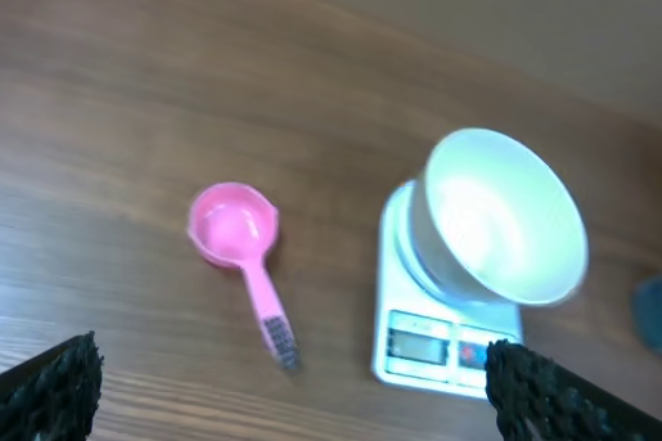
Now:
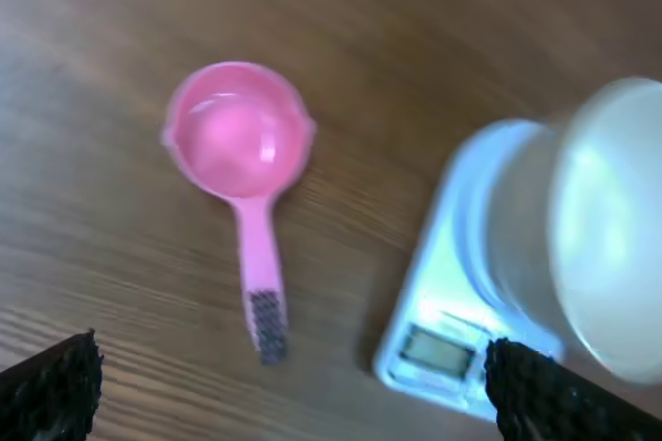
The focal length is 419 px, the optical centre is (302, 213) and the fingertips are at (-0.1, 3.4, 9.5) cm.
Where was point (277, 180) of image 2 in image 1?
[263, 245]
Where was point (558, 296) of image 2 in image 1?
[470, 271]
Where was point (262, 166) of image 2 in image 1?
[253, 241]
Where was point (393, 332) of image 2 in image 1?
[378, 337]
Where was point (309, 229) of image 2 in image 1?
[296, 281]
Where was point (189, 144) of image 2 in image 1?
[205, 236]
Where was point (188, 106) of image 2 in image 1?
[200, 213]
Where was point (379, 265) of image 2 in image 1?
[355, 297]
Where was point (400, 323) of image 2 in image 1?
[380, 329]
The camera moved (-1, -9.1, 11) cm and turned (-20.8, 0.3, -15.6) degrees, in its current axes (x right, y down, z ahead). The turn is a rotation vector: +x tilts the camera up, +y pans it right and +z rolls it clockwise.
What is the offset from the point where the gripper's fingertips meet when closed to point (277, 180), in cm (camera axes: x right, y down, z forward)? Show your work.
Same point in image 1: (263, 245)
Lens distortion: small
Corrected for the turn = (263, 245) rotated by (20.8, -0.3, 15.6) degrees = (273, 79)
Parallax in y = 79 − 180 = -101 px
Pixels from centre = 79 − 213 = -134 px
Depth = (focal length × move down − pixels from centre × move ahead) / parallax = (419 × (-9.1) − (-134) × 11) / (-101) = (-3812.9 − (-1474)) / (-101) = -2338.9 / (-101) = 23.2 cm
Right of the camera = (x − centre x) × depth / focal length = (277 − 302) × 23.2 / 419 = -1.4 cm
Down from the camera = (y − centre y) × depth / focal length = (180 − 213) × 23.2 / 419 = -1.8 cm
From the fingertips = (right, down, depth) − fingertips = (-1.4, -1.8, 23.2) − (-0.1, 3.4, 9.5) = (-1.3, -5.2, 13.7) cm
Between the fingers? no
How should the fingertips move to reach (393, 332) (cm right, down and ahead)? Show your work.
Same point in image 1: (378, 337)
Lens distortion: small
Corrected for the turn = (378, 337) rotated by (20.8, -0.3, 15.6) degrees = (358, 198)
Parallax in y = 198 − 332 = -134 px
Pixels from centre = 198 − 213 = -15 px
Depth = (focal length × move down − pixels from centre × move ahead) / parallax = (419 × (-9.1) − (-15) × 11) / (-134) = (-3812.9 − (-165)) / (-134) = -3647.9 / (-134) = 27.2 cm
Right of the camera = (x − centre x) × depth / focal length = (393 − 302) × 27.2 / 419 = 5.9 cm
Down from the camera = (y − centre y) × depth / focal length = (332 − 213) × 27.2 / 419 = 7.7 cm
From the fingertips = (right, down, depth) − fingertips = (5.9, 7.7, 27.2) − (-0.1, 3.4, 9.5) = (6.0, 4.3, 17.7) cm
Between the fingers? no
